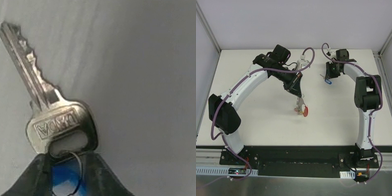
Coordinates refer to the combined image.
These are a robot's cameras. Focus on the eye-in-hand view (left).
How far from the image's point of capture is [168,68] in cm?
14.2

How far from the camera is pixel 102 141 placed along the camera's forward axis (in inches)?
5.99

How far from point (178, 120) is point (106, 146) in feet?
0.09

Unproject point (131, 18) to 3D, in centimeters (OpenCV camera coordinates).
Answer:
(1.1, -2.6, 14.0)

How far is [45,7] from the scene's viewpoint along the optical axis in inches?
5.68

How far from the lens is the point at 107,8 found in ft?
0.46

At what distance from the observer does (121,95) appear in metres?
0.15

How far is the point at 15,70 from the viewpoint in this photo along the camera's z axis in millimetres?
151

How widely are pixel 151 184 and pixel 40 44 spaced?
0.06 m

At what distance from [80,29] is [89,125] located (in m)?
0.03

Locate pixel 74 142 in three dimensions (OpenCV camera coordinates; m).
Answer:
(-0.009, 0.016, 0.152)

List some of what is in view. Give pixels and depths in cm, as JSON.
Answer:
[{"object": "silver key", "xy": [46, 96], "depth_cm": 15.1}]

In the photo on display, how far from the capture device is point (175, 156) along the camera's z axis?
0.15m

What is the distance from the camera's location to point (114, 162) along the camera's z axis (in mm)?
153
